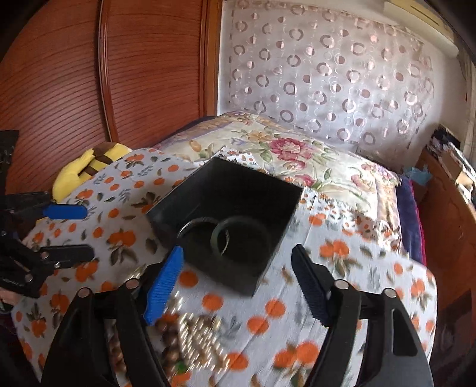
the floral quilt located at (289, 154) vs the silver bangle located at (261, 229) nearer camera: the silver bangle
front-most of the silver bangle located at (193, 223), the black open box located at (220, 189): the silver bangle
